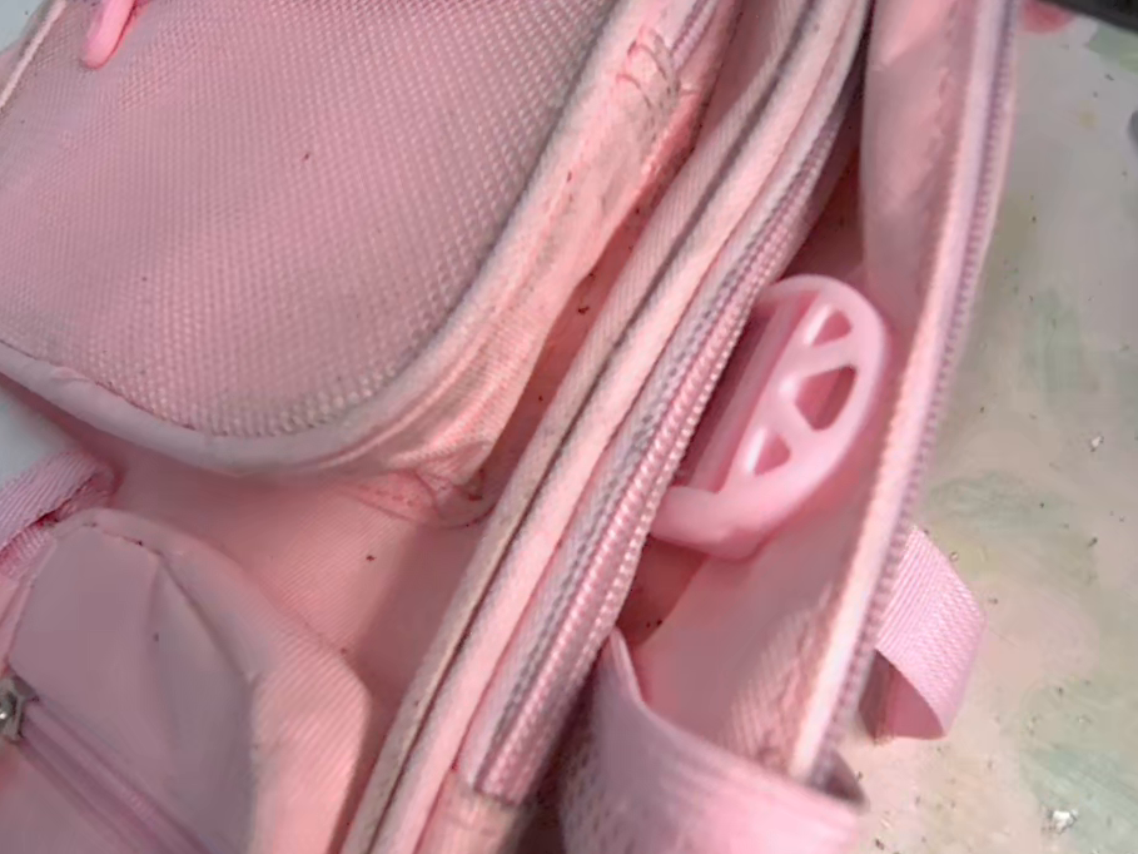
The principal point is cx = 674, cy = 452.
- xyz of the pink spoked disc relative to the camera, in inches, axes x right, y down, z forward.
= (0.6, -0.5, 3.7)
